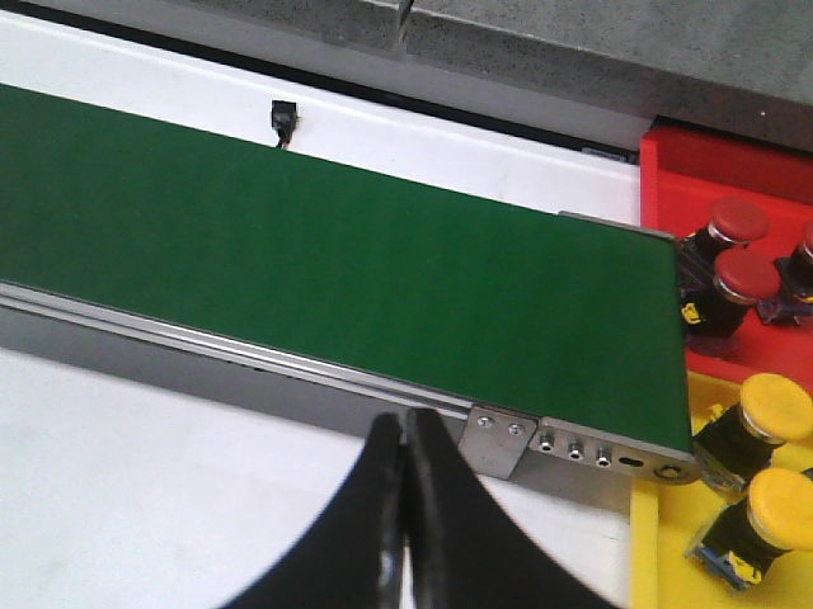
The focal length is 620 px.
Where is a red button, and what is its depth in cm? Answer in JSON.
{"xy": [738, 218], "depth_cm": 40.1}
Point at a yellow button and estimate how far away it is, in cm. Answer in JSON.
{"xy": [778, 405], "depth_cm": 31.5}
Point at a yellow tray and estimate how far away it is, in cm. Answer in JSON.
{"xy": [667, 514], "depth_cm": 35.2}
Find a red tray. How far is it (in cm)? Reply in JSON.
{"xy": [690, 168], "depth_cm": 53.9}
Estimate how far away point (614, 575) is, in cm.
32.9
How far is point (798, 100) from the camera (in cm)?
46.8
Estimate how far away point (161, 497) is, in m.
0.331
